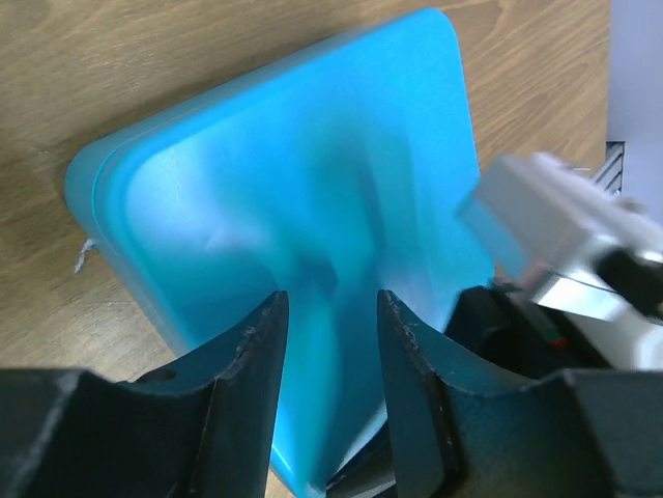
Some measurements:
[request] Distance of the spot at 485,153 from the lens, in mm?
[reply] 361 mm
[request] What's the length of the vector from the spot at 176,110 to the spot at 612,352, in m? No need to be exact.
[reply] 0.17 m
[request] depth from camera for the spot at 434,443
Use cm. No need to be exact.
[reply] 7 cm
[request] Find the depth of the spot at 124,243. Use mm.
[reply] 118 mm
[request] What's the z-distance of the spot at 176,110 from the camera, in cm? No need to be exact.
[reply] 15 cm
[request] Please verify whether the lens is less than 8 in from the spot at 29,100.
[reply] yes
